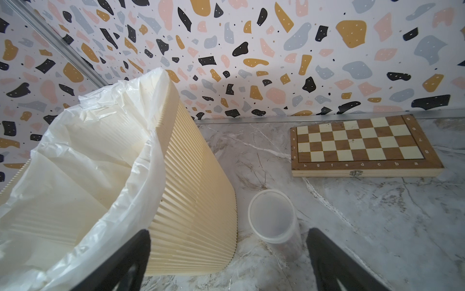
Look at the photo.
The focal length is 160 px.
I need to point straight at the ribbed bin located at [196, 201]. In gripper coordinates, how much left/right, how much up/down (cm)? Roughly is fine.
To center the ribbed bin located at [196, 201] on the tool axis, the gripper moves 4 cm to the left and 7 cm down.

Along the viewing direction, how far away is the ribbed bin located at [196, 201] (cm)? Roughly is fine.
The camera is 21 cm from the ribbed bin located at [196, 201].

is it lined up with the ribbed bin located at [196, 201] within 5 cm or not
No.

